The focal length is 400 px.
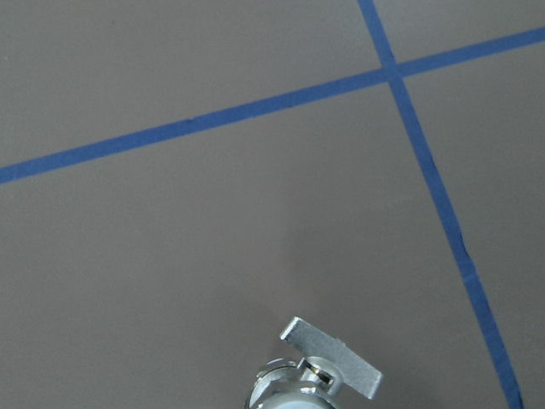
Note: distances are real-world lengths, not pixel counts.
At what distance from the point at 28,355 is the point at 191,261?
10.8 centimetres

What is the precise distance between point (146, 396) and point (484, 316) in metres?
0.211

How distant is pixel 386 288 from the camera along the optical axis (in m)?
0.246

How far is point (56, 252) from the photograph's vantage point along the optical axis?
24.0cm

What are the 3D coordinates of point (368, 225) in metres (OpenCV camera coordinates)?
(0.061, 0.013, 0.251)

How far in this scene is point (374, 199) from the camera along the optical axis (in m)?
0.254

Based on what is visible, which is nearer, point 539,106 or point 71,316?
point 71,316

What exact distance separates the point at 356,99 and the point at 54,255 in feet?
0.700

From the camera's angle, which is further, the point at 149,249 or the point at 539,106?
the point at 539,106

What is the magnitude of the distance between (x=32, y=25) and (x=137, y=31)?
0.228ft

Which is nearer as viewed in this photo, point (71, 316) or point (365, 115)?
point (71, 316)

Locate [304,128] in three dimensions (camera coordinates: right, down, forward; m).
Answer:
(0.021, -0.049, 0.258)

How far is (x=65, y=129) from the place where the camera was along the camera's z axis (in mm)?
252

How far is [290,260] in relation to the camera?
24.6 centimetres

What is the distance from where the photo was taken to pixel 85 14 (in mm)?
265

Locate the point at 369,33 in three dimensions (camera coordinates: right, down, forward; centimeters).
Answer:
(6.6, -11.6, 27.2)

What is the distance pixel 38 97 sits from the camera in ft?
0.834

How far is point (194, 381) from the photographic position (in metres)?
0.236

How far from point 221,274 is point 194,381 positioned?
0.065m

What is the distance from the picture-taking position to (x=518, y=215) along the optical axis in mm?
256

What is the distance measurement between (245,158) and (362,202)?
3.12 inches
